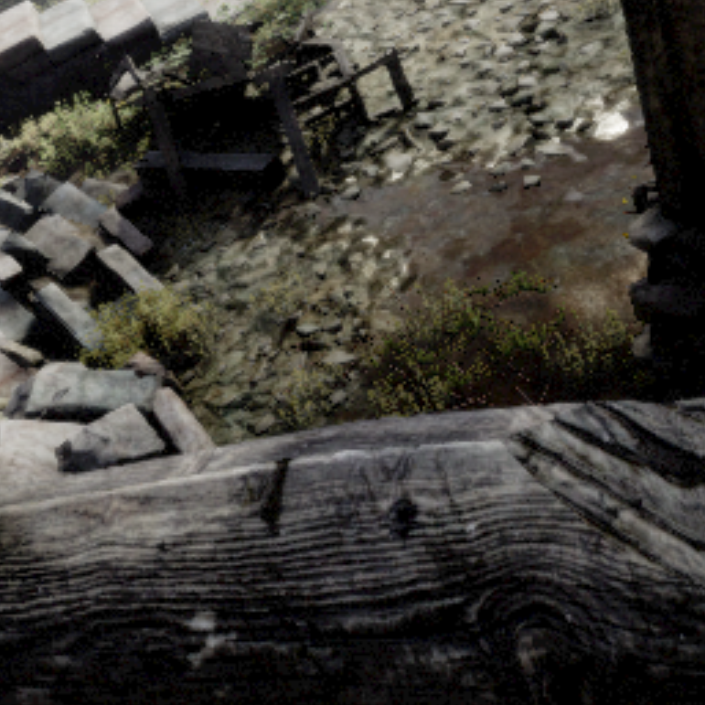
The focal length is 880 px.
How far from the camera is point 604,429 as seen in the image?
145 centimetres

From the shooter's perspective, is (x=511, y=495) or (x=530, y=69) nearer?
(x=511, y=495)

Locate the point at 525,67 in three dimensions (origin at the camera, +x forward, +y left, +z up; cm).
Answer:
(769, -148, 251)

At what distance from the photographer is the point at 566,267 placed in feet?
18.6

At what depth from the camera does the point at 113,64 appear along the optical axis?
38.0ft

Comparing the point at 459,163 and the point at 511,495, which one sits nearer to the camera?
the point at 511,495

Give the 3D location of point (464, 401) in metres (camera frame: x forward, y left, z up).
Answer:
(5.18, -0.62, -0.27)

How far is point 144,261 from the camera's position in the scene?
25.1 ft

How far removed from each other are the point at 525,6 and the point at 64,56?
6196mm

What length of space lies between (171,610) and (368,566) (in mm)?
360

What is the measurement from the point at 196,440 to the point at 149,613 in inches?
161

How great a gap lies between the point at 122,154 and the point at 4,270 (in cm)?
321

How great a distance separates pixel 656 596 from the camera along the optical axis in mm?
1217

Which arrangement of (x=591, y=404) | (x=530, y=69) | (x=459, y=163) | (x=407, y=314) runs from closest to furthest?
(x=591, y=404) < (x=407, y=314) < (x=459, y=163) < (x=530, y=69)

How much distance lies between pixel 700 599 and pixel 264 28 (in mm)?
10683

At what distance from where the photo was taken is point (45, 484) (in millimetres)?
1835

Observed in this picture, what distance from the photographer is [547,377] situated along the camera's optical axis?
5089mm

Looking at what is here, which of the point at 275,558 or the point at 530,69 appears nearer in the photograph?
the point at 275,558

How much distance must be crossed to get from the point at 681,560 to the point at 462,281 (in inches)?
189

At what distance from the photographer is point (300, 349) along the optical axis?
6047 millimetres

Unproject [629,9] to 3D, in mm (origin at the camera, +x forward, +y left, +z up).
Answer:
(3124, -963, 1217)

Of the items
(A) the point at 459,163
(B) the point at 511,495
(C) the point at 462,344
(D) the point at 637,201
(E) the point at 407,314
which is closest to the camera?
(B) the point at 511,495

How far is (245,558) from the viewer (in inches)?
56.1
